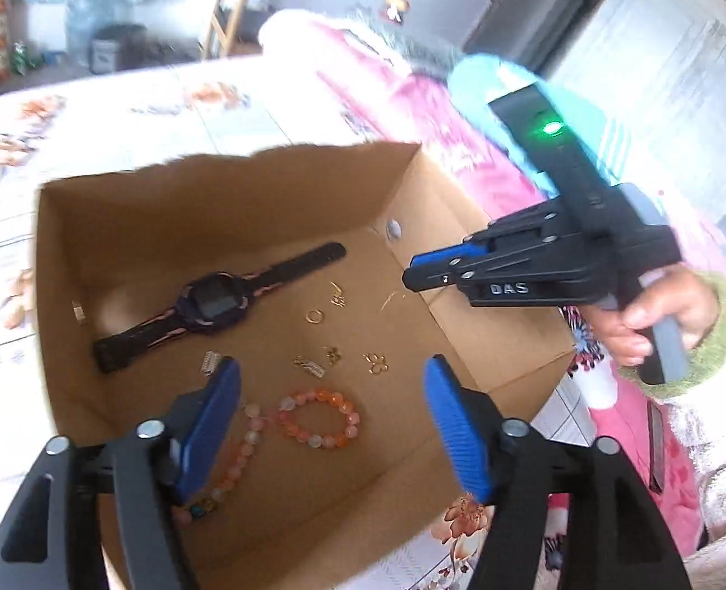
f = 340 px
How much distance separates the camera from the black watch @ 215,304?
=> 0.237 m.
How much distance separates the camera from the open cardboard box @ 220,212?
=> 0.227 m.
How much distance separates the camera from the point at 96,193?
=> 0.147 m.
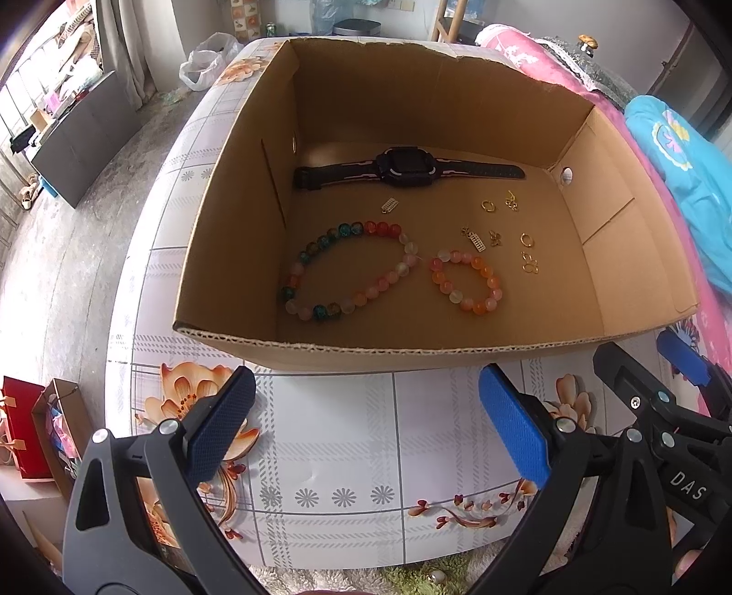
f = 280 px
How much distance separates the camera from the point at 312,158?
=> 0.235 m.
How much distance separates the camera from the black watch @ 405,167?
=> 0.222 m.
How much distance separates the camera from the open cardboard box @ 366,355?
=> 0.073 m.
